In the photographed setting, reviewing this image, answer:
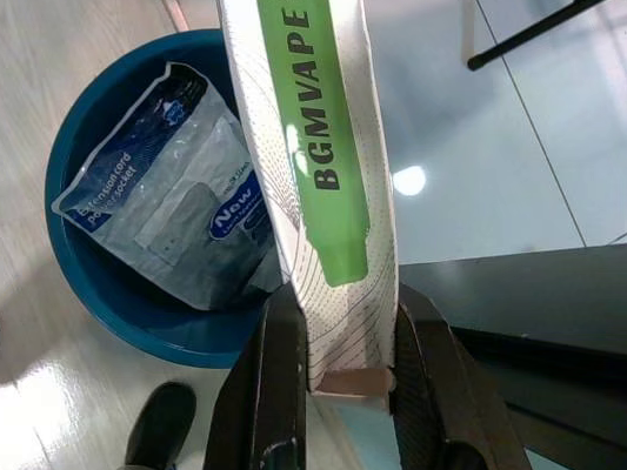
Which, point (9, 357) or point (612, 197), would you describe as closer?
point (9, 357)

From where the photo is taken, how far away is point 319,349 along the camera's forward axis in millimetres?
93

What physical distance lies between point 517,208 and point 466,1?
388 millimetres

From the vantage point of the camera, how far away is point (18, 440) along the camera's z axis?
61.1 cm

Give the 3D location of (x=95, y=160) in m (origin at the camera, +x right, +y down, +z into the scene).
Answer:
(-0.180, -0.062, 0.388)

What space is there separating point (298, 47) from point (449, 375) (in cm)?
7.4

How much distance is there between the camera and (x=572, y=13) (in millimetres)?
718

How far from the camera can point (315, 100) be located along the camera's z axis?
103 millimetres

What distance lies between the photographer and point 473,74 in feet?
2.78

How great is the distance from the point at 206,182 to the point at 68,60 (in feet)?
1.18

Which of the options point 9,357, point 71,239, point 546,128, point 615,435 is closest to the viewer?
point 615,435

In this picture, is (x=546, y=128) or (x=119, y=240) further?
(x=546, y=128)

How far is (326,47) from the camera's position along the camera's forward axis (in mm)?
106

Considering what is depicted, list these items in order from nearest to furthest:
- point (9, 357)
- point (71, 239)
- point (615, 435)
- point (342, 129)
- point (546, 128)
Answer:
1. point (342, 129)
2. point (615, 435)
3. point (71, 239)
4. point (9, 357)
5. point (546, 128)

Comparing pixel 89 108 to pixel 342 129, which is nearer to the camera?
pixel 342 129

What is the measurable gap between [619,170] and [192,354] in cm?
87.6

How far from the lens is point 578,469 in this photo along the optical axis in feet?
0.65

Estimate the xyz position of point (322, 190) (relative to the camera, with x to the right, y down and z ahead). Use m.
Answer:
(0.002, -0.009, 0.099)

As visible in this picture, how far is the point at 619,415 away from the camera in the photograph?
0.19 metres

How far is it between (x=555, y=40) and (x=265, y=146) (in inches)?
38.86

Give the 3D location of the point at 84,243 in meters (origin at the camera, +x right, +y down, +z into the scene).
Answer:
(-0.201, 0.008, 0.412)

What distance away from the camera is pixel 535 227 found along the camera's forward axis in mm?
855

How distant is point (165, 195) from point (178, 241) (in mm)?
57
